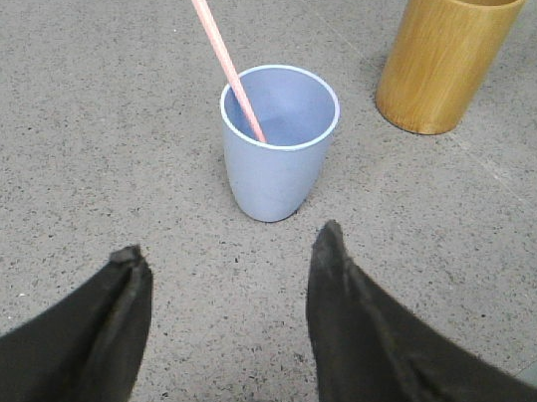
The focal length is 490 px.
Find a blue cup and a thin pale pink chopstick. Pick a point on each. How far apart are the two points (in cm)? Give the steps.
Blue cup: at (272, 174), depth ≈ 31.8 cm
Thin pale pink chopstick: at (254, 123), depth ≈ 34.0 cm
Offset in the image plane ≈ 3.7 cm
Depth offset = 34.0 - 31.8 = 2.2 cm
Distance = sqrt(offset in the image plane^2 + depth offset^2) = sqrt(3.7^2 + 2.2^2) = 4.3 cm
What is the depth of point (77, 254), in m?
0.365
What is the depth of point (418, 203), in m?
0.402
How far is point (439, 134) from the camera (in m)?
0.450
